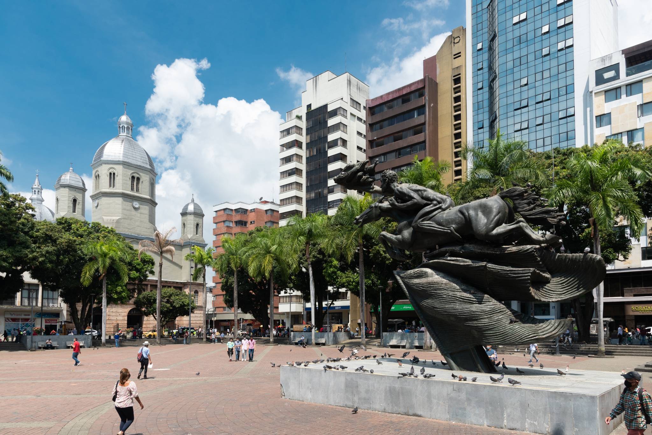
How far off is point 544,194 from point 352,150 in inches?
1778

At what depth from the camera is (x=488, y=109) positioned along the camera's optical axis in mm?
59750

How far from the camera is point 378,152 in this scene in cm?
6794

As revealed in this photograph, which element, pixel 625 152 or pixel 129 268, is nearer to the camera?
pixel 625 152

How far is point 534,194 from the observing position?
12539 mm

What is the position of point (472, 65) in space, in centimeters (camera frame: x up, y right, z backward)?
(1857, 1793, -6250)

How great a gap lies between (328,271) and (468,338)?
31432mm

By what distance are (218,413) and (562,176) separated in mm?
26997

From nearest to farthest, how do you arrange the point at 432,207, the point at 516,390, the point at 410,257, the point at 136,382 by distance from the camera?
the point at 516,390 < the point at 432,207 < the point at 136,382 < the point at 410,257

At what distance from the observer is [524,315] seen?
11445 mm

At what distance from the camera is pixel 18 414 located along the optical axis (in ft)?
39.4

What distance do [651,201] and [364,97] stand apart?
167 feet

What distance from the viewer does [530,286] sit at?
11445 mm

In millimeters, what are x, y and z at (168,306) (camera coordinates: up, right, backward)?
(-11210, -19767, -64188)

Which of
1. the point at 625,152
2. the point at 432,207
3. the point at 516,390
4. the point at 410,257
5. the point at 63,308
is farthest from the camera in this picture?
the point at 63,308

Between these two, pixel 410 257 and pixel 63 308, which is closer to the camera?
pixel 410 257

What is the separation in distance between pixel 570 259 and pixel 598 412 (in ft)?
13.2

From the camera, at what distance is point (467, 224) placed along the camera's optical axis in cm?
1206

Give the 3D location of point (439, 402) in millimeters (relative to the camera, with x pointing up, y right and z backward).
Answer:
(-3727, 2293, -10320)

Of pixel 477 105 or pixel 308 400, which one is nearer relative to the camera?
pixel 308 400

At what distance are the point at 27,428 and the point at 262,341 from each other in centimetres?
3688

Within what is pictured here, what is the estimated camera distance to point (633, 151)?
32531 mm

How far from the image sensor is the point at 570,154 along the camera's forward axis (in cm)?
3369
